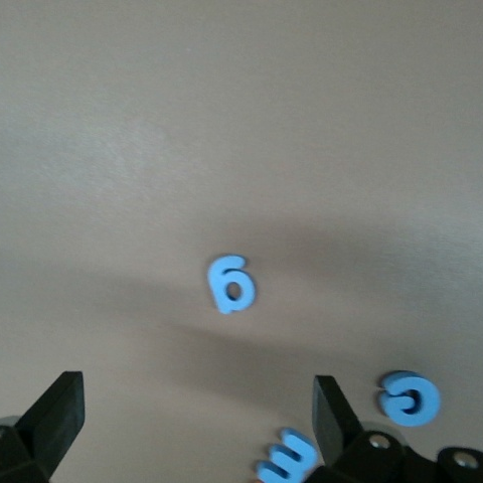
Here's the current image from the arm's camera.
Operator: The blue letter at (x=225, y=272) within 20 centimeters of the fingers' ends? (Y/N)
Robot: Y
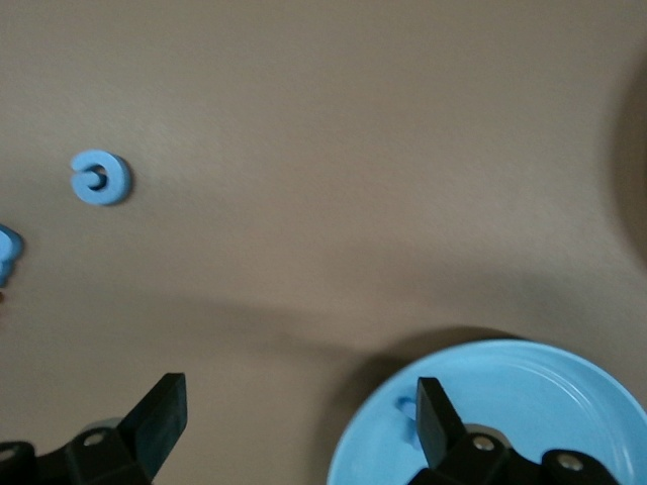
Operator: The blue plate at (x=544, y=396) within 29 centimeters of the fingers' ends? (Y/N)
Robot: Y
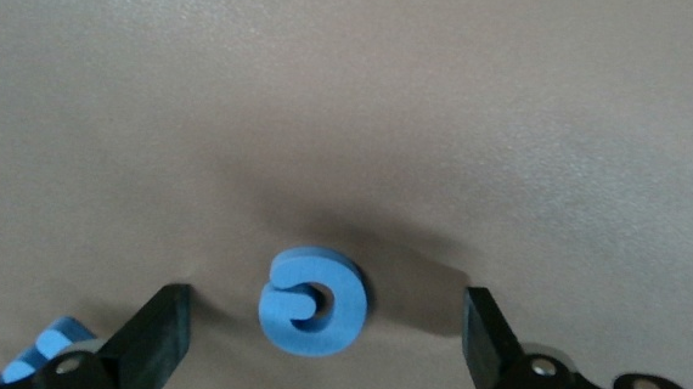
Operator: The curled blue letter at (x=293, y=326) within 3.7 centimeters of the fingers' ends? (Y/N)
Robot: Y
